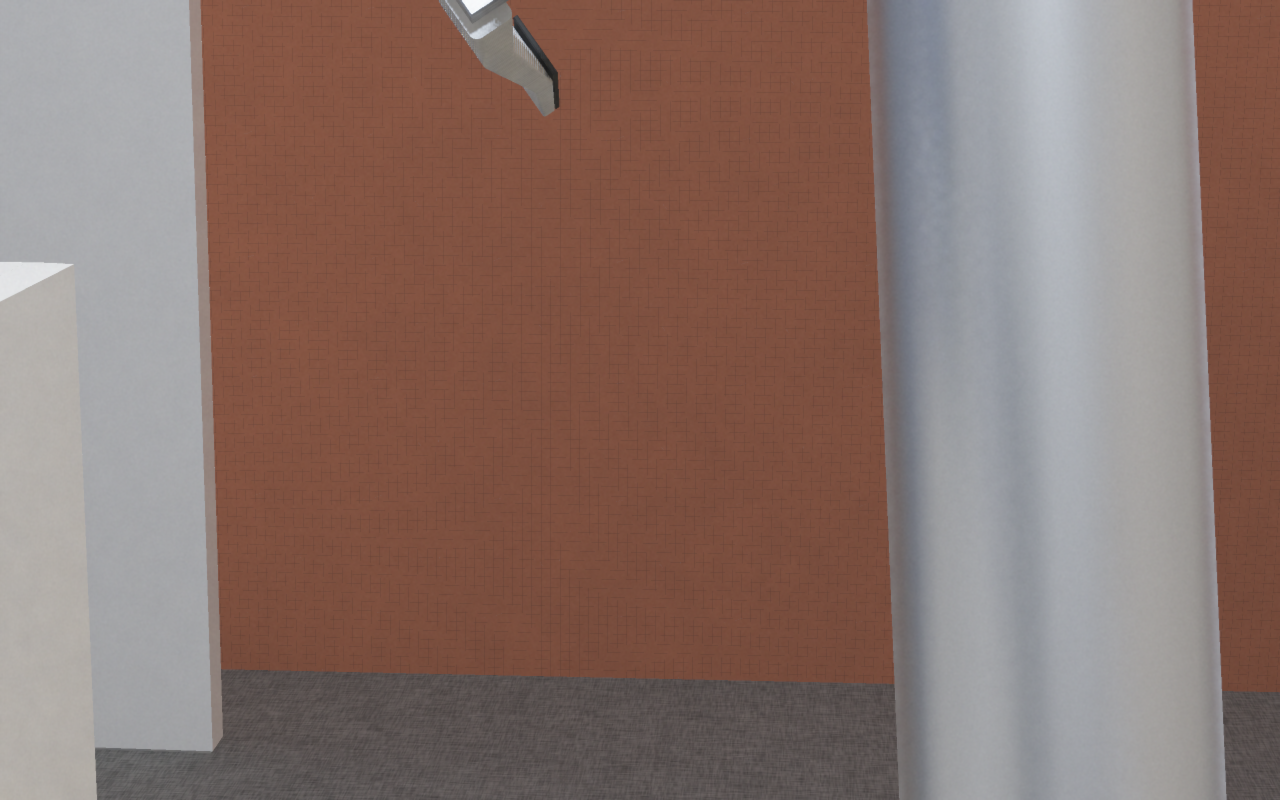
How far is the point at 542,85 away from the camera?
67.1 centimetres

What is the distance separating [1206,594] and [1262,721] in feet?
9.11

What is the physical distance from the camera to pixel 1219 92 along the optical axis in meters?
2.99

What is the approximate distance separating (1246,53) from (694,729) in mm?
1073

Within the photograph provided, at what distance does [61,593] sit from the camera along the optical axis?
394mm

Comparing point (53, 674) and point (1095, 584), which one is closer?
point (1095, 584)

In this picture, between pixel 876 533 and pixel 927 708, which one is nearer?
pixel 927 708

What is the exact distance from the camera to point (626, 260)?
3063 mm

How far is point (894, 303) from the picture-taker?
381 mm

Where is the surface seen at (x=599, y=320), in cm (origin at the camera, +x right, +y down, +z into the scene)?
(-5.1, -10.1, 308.1)

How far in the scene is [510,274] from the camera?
307.3cm

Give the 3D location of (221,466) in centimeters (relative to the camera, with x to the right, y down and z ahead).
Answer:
(-54.3, 8.6, 314.4)

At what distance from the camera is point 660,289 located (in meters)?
3.07

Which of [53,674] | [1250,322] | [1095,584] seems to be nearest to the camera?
[1095,584]

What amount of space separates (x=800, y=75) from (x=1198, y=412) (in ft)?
8.73

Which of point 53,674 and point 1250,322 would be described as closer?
point 53,674

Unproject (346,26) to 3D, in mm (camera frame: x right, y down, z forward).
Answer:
(-365, -465, 3015)

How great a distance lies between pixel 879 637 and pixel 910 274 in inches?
110.71

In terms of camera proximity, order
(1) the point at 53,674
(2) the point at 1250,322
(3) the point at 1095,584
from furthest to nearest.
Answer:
(2) the point at 1250,322, (1) the point at 53,674, (3) the point at 1095,584

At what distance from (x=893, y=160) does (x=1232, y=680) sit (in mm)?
2890

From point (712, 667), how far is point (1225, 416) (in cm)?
73.3

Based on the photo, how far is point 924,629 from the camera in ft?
1.23

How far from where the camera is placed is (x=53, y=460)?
0.39 m
